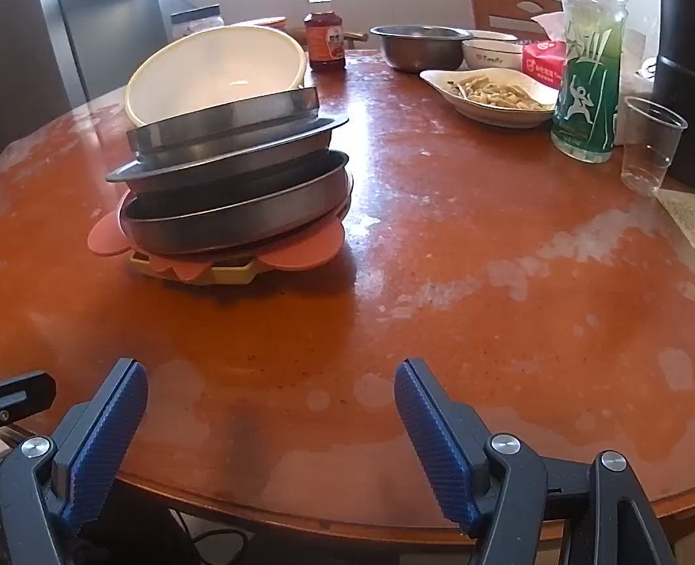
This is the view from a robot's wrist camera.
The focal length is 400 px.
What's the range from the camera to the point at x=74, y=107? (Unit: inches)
33.3 in.
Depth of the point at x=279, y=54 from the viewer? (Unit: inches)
Close to 8.5 in.
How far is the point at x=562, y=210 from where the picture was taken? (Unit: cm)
The camera is 27.2 cm from the point at x=562, y=210.
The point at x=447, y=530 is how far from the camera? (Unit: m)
0.125 m from the camera.
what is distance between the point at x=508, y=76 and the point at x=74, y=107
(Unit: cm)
It comes to 107.0 cm.
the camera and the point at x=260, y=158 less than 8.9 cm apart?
Nope.
